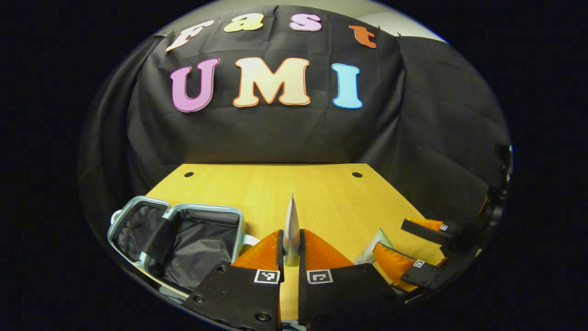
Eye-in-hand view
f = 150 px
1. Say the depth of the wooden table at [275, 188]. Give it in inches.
approximately 21.4 in
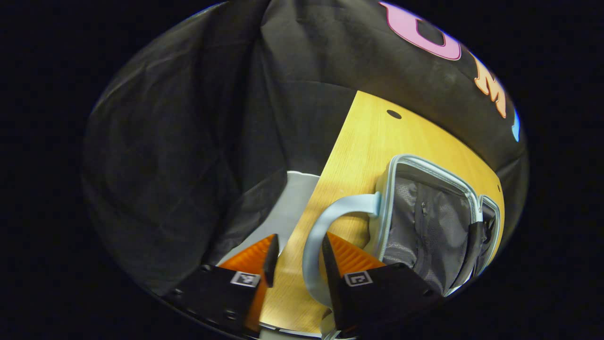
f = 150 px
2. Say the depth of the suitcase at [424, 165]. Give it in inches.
approximately 6.4 in
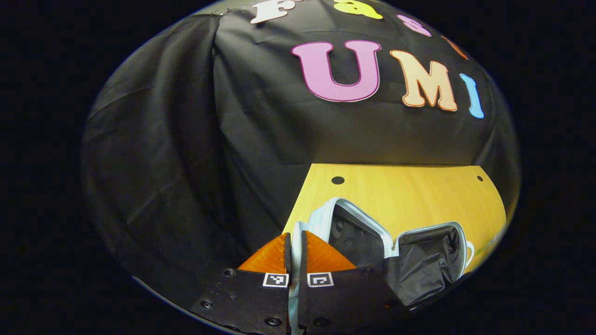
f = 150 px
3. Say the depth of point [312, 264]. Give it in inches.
approximately 3.3 in
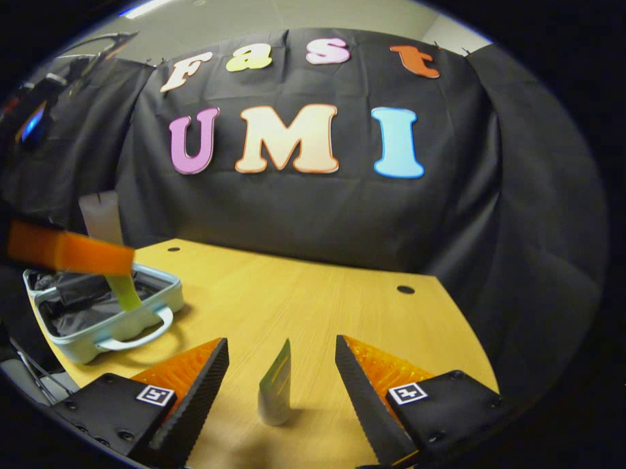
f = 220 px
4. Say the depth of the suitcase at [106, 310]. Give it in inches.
approximately 10.4 in
